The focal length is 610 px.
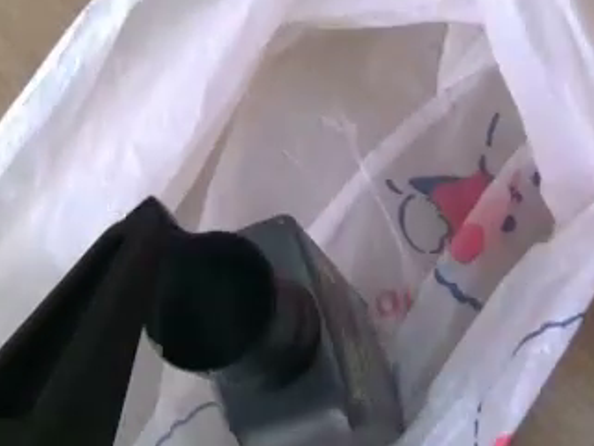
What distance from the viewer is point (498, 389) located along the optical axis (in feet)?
0.570

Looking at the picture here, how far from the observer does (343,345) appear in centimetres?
15.6

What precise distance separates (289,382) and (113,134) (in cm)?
13.2

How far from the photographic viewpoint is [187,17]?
0.733ft

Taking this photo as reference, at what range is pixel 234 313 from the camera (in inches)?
4.69

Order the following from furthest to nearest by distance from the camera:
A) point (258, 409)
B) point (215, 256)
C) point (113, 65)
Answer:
point (113, 65) → point (258, 409) → point (215, 256)

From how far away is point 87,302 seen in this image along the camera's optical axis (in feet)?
0.314

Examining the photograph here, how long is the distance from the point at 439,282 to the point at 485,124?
0.076 metres

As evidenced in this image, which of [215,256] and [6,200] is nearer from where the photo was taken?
[215,256]

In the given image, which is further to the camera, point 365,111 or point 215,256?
point 365,111

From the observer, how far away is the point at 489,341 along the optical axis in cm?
18.1

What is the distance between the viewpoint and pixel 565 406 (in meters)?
0.218

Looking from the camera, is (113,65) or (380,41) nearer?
(113,65)

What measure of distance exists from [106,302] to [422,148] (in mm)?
194

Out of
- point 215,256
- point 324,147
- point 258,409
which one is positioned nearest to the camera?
point 215,256

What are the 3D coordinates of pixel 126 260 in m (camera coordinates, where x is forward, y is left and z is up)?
(0.103, 0.028, -0.006)

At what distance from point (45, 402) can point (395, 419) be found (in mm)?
135

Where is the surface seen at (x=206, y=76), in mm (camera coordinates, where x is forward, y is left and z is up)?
(236, 34, 55)

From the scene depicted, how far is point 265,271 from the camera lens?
122mm

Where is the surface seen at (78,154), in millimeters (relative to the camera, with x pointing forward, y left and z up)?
(234, 81, 25)

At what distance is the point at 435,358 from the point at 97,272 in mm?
147

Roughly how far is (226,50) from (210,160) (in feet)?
0.160

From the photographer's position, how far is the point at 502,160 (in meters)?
0.247
